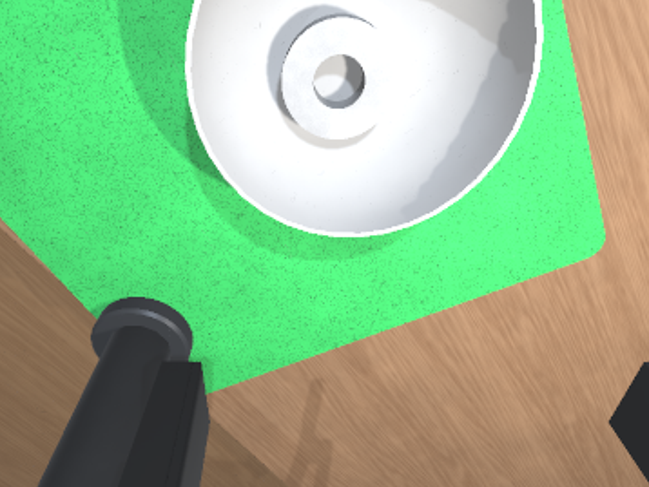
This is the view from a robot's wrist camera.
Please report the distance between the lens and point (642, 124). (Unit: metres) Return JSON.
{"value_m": 0.358}
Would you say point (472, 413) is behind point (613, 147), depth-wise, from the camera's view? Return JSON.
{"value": true}
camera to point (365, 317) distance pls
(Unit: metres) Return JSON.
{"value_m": 0.432}
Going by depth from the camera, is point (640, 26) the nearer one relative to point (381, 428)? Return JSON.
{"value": true}
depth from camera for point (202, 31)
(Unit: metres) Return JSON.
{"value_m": 0.262}
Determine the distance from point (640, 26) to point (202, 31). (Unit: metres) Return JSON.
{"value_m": 0.268}
